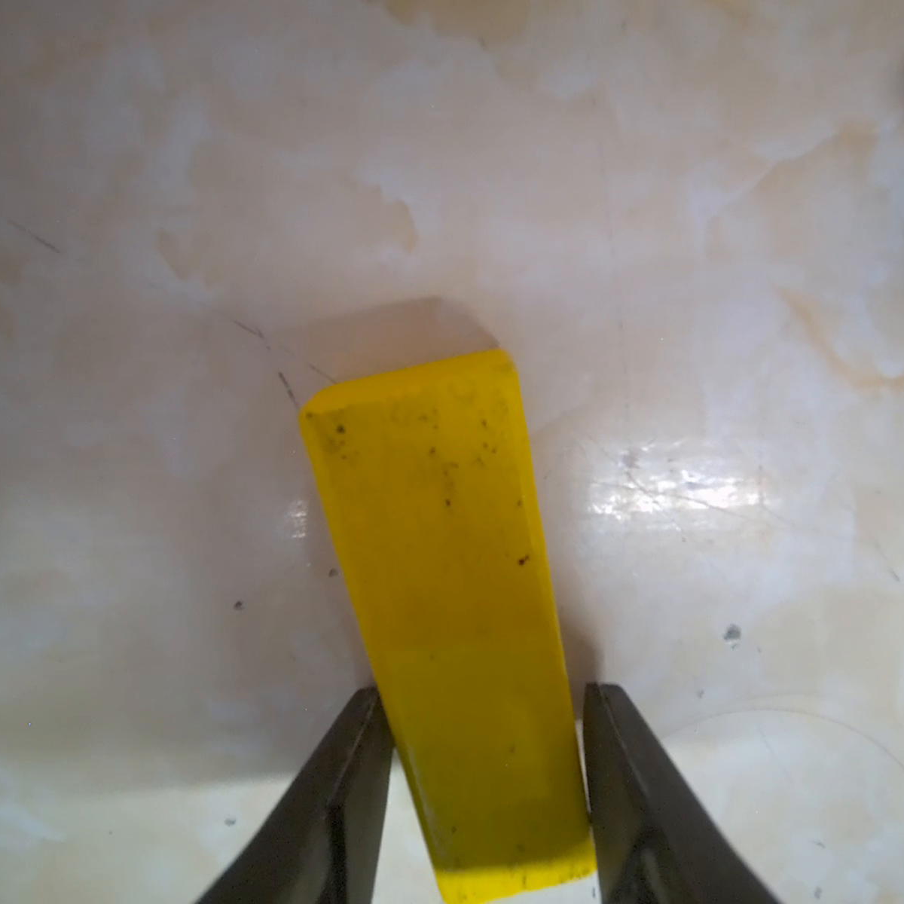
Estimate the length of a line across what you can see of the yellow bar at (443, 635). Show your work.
Actual span ~ 2.9 cm
Edges: (367, 654), (556, 608)
Span in the image = sqrt((556 - 367)**2 + (654 - 608)**2) = 195 px
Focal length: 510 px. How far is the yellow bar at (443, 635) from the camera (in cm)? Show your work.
Depth = focal length * actual span / span in the image = 510 * 2.9 / 195 = 7.6 cm
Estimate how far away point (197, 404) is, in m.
0.08
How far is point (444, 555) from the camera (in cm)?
7.2
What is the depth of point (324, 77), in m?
0.07
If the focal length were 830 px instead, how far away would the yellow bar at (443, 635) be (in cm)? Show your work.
Depth = focal length * actual span / span in the image = 830 * 2.9 / 195 = 12.3 cm
